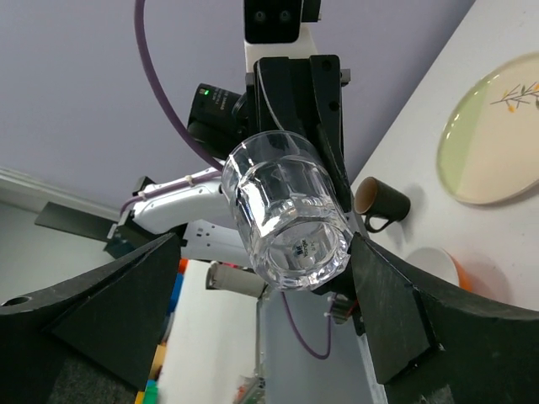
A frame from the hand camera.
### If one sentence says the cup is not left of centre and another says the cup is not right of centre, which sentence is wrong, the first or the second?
the second

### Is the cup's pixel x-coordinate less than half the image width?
no

